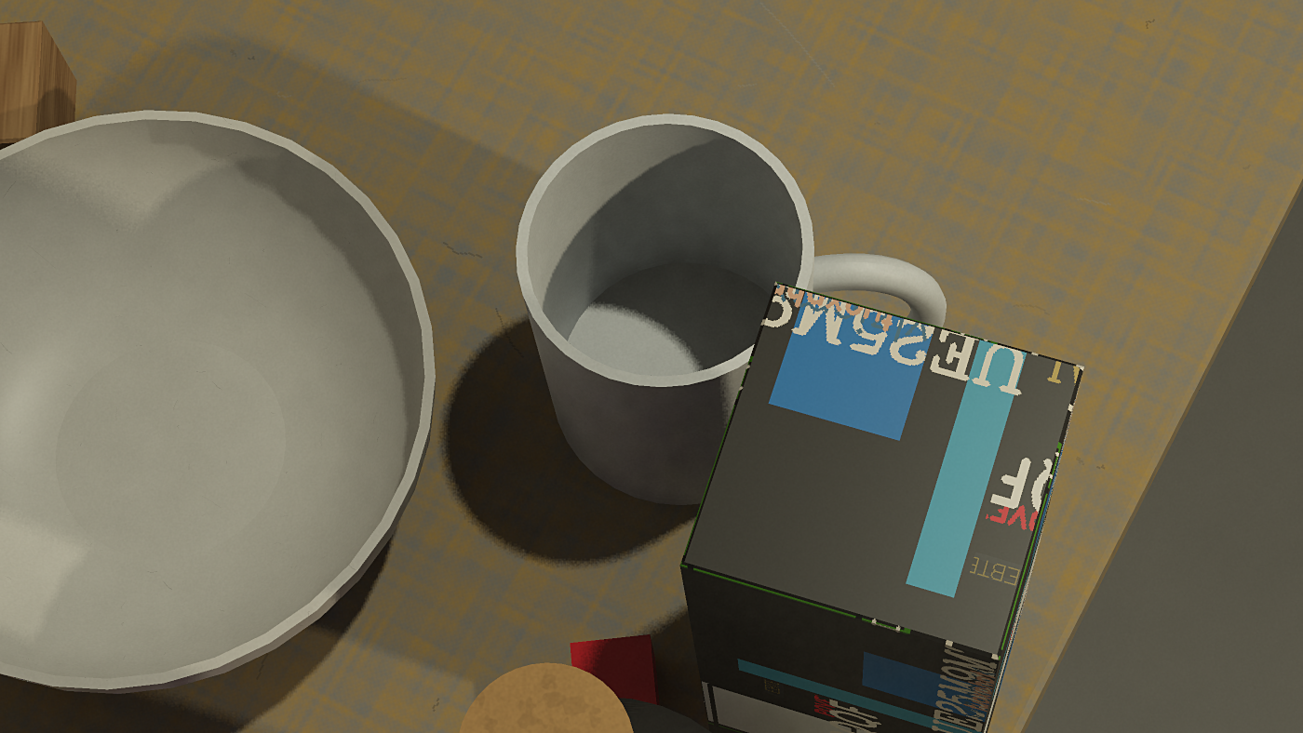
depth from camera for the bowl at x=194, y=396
Somewhere near 78.5 cm.
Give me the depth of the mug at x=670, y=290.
78.8 cm or so.
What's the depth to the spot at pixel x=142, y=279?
I'd say 79.4 cm.
